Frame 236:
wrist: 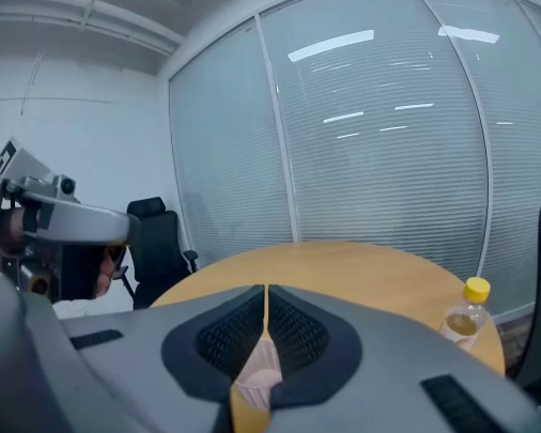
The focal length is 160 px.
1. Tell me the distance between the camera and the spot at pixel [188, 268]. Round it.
Maybe 139cm.
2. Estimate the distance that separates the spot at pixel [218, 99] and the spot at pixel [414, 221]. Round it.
It's about 144cm.
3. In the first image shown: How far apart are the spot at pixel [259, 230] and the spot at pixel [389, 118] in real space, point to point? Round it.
Just about 99cm.
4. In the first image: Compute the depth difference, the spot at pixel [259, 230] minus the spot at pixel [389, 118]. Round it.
The gap is 49cm.
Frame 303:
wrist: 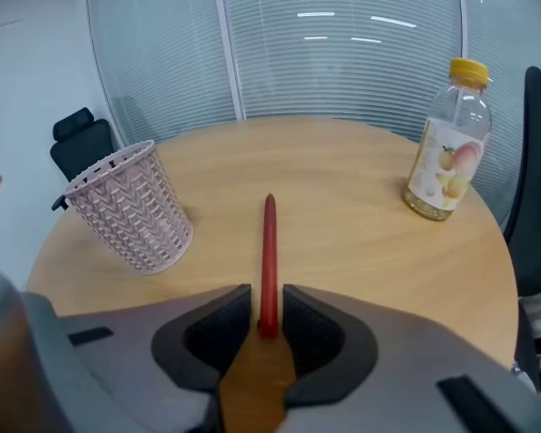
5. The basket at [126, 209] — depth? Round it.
It's about 9cm away.
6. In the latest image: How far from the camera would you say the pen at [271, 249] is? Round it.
Close to 13cm.
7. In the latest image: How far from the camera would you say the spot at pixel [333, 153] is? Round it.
I'd estimate 29cm.
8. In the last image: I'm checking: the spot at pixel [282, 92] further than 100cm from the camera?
no
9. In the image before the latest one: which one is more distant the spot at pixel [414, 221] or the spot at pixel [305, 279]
The spot at pixel [414, 221] is further.
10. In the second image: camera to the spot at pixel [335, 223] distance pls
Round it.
It's 16cm away.
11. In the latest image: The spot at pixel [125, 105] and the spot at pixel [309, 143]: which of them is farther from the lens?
The spot at pixel [125, 105], I'd say.
